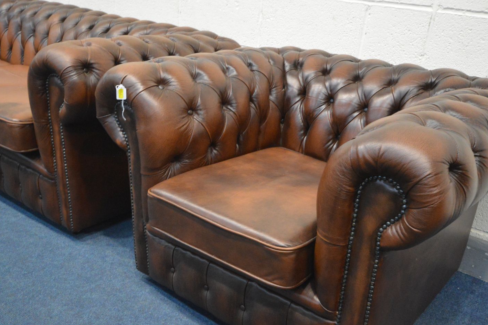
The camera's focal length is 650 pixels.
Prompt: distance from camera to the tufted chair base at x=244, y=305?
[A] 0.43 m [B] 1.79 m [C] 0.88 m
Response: B

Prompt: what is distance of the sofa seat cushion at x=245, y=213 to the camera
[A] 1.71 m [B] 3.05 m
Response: A

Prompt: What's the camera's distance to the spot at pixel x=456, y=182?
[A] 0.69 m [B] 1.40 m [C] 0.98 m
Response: B

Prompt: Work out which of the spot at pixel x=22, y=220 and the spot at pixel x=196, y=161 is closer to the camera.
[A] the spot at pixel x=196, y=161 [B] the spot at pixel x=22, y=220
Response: A

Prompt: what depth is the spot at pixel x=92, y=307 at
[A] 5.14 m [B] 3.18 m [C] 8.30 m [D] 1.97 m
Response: D

